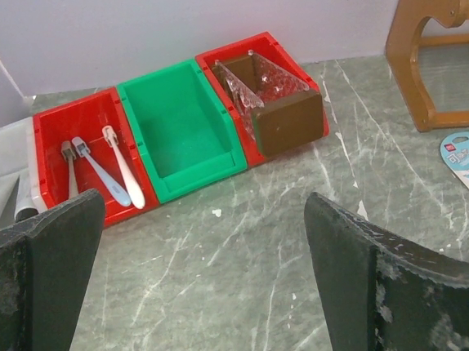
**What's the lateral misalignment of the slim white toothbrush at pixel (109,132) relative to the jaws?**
left: 6.2 inches

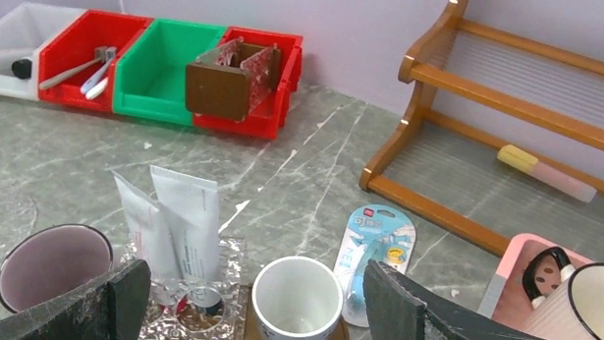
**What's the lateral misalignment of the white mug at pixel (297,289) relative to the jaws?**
right: 1.1 inches

